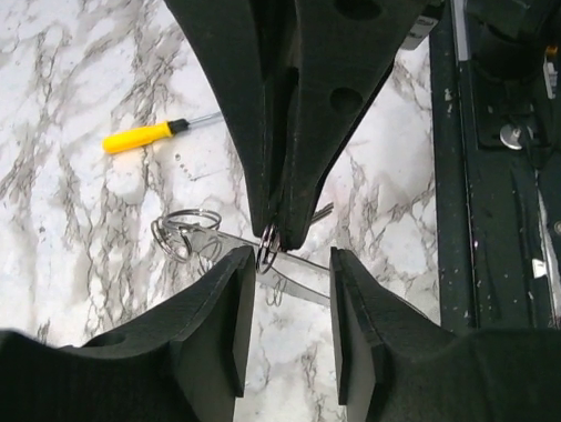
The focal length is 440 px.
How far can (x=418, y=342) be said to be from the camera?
2.75 inches

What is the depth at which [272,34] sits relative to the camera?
91mm

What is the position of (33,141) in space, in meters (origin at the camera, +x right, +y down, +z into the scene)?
(-0.297, -0.084, 0.542)

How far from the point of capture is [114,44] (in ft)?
1.888

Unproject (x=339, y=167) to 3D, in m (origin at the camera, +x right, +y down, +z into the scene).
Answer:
(0.061, -0.045, 0.439)

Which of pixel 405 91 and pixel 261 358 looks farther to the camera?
pixel 405 91

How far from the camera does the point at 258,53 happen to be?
0.301 ft

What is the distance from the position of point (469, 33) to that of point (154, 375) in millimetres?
510

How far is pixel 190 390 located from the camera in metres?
0.076

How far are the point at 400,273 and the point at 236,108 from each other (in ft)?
1.018

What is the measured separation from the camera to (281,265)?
415 millimetres

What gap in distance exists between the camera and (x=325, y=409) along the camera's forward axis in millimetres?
360

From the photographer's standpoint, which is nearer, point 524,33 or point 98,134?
point 524,33

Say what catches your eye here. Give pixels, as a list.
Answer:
- keyring [268, 234]

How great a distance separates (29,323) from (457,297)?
1.358ft

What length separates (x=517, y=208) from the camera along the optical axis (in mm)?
384

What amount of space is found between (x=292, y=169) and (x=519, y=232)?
32.7cm

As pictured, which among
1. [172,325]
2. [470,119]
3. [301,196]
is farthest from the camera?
[470,119]
